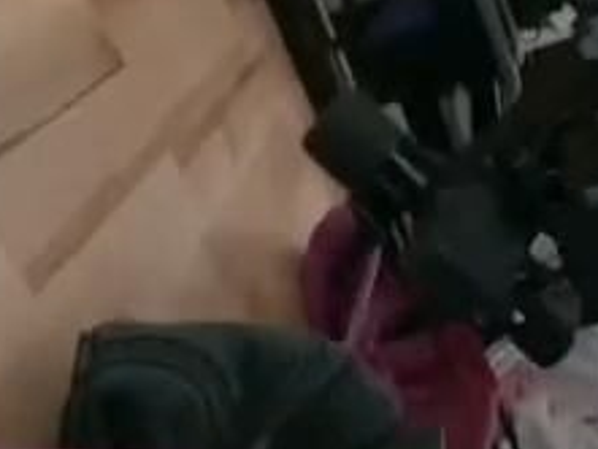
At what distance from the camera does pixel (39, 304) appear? ~354 millimeters.
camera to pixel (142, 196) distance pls ~461 millimeters.
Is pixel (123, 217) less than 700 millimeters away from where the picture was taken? Yes.
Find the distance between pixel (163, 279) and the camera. ~453 millimeters.
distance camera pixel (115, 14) ~500 millimeters.
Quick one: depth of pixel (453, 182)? ~468 millimeters.
